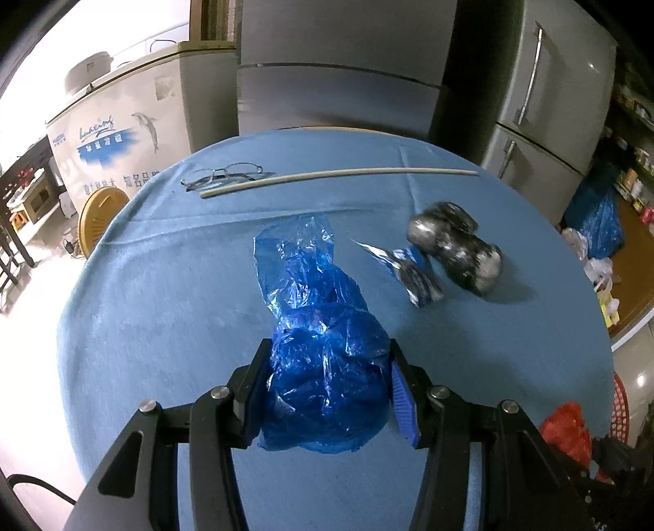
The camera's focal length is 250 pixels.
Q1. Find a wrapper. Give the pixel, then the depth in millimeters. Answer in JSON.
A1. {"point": [409, 274], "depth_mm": 214}

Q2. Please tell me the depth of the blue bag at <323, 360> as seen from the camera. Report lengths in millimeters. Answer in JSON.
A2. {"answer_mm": 92}

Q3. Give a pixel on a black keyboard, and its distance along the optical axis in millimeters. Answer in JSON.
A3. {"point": null, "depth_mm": null}

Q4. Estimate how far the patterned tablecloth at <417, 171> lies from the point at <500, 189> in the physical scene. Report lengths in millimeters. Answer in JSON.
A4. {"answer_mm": null}

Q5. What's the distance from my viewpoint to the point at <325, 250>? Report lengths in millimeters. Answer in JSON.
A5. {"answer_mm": 154}

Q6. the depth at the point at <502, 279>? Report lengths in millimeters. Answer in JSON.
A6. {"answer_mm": 260}

